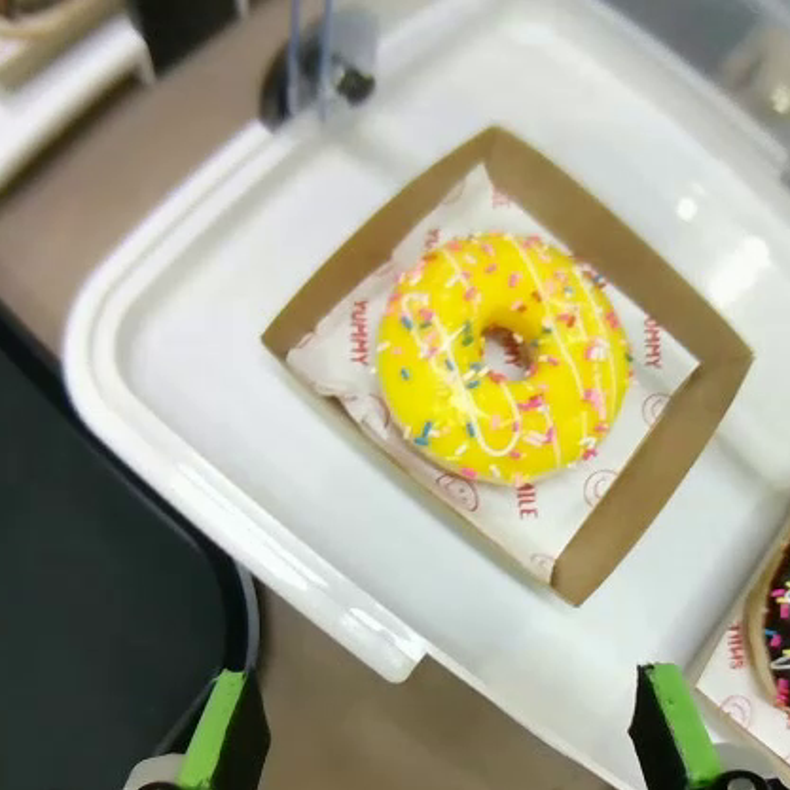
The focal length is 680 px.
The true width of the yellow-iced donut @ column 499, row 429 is 88 mm.
